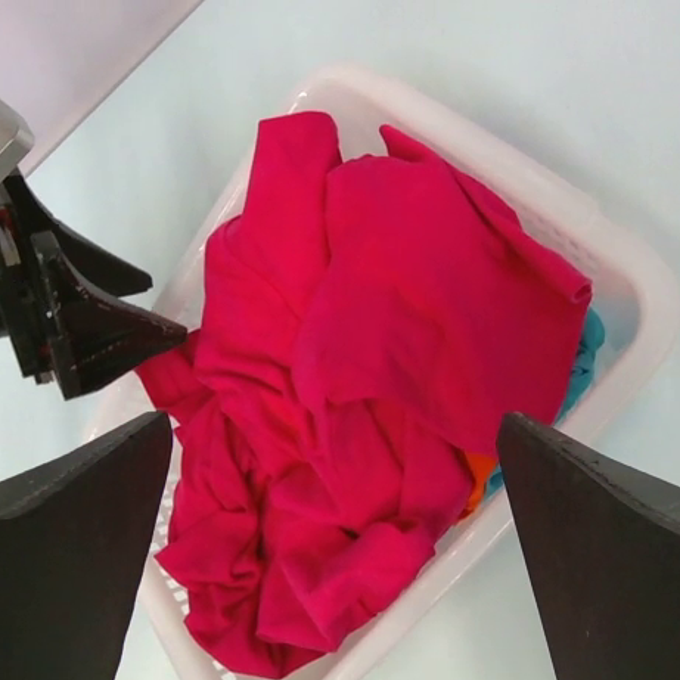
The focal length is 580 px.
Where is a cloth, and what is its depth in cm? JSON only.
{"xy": [332, 382], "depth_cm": 26.5}
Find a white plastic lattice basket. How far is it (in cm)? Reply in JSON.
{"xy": [636, 303], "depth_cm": 23.4}
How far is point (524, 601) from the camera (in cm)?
34.5
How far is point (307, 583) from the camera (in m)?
0.315
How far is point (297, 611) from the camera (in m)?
0.331
